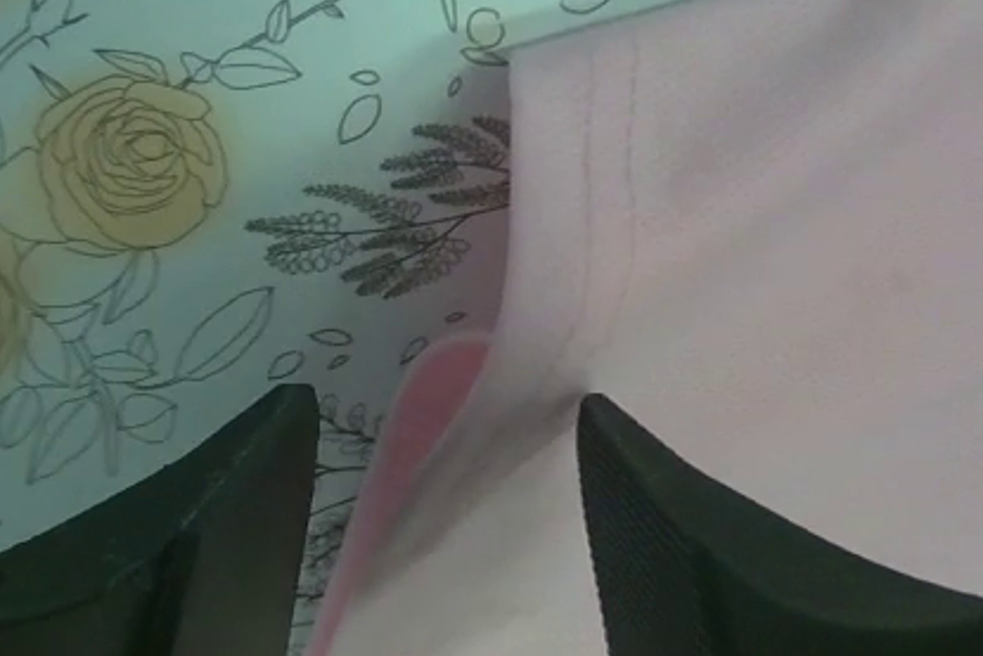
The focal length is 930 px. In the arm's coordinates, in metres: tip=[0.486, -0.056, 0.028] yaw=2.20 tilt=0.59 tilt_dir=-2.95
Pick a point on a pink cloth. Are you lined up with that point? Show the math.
Pink cloth: pixel (870, 219)
Going straight down, the gripper lands at: (425, 385)
Gap right in the image ~ 0.080 m
Gap up in the image ~ 0.025 m
Image right, in the arm's axes = (cos(yaw), sin(yaw)) = (cos(2.20), sin(2.20)) = (-0.589, 0.808)
Image up, in the arm's axes = (-sin(yaw), cos(yaw)) = (-0.808, -0.589)
Move = gap right * image right + gap up * image up = 0.080 * (-0.589, 0.808) + 0.025 * (-0.808, -0.589) = (-0.067, 0.050) m
New position = tip + move = (0.486, -0.056) + (-0.067, 0.050) = (0.419, -0.006) m
Distance to move = sqrt((-0.067)**2 + 0.050**2) = 0.084 m
Lined up (within 0.02 m)? 0.084 >= 0.02, so no
